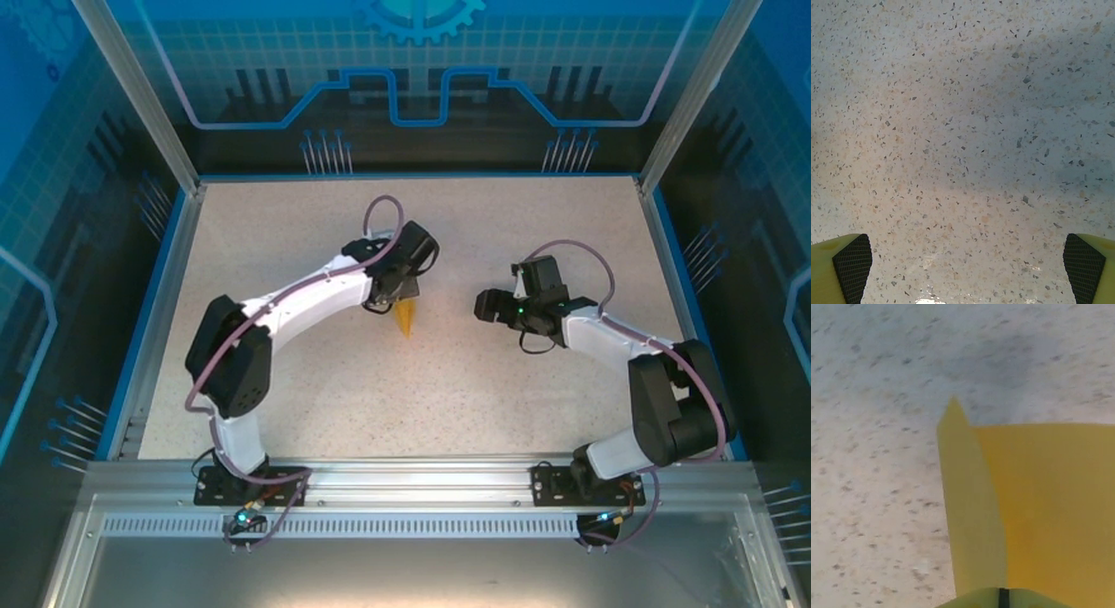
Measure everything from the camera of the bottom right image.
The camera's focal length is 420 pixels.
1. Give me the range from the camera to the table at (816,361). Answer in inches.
8.3 in or so.
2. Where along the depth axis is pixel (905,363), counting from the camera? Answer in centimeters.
Approximately 21.0 cm.
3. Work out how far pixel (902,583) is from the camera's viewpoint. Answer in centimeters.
The depth is 20.4 cm.
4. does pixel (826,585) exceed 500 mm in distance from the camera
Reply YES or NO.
NO
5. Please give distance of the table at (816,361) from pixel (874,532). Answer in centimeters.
~8.8 cm
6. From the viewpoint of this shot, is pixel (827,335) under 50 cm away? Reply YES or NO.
YES
